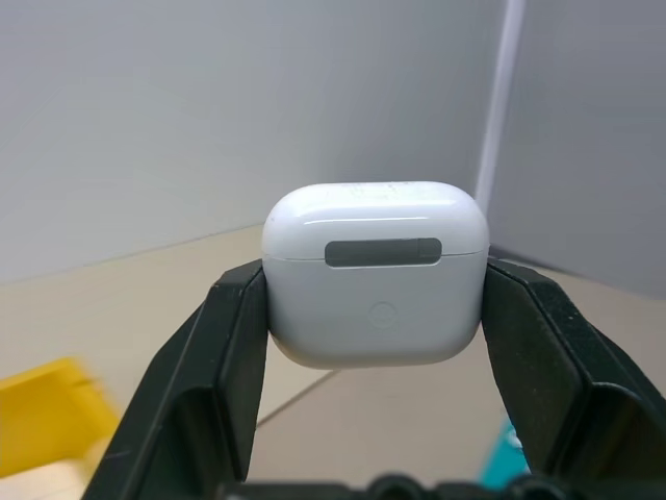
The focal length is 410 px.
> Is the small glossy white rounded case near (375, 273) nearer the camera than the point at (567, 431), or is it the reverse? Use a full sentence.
Of the small glossy white rounded case near (375, 273) and the point at (567, 431), the shallower in depth is the point at (567, 431).
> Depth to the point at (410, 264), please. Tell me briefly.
The depth at the point at (410, 264) is 8.5 cm.
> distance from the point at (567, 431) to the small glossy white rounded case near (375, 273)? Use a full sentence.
Between the point at (567, 431) and the small glossy white rounded case near (375, 273), the distance is 4.3 cm.
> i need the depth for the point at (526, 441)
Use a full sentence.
The camera sees the point at (526, 441) at a depth of 7.0 cm.
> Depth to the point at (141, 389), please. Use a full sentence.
The point at (141, 389) has a depth from the camera of 6.1 cm.
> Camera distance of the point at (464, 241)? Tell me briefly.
The depth of the point at (464, 241) is 8.4 cm.
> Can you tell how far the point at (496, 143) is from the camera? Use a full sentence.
The camera is separated from the point at (496, 143) by 110.7 cm.
